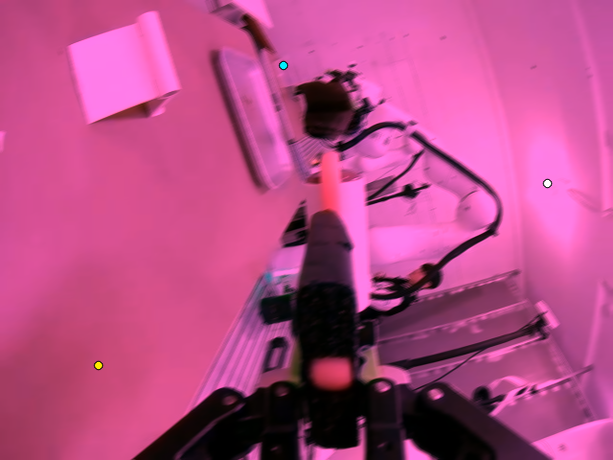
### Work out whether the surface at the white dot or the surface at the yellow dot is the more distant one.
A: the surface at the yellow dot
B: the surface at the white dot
B

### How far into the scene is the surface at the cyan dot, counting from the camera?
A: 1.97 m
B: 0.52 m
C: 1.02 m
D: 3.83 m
A

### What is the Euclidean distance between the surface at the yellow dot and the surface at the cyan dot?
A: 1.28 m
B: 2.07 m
B

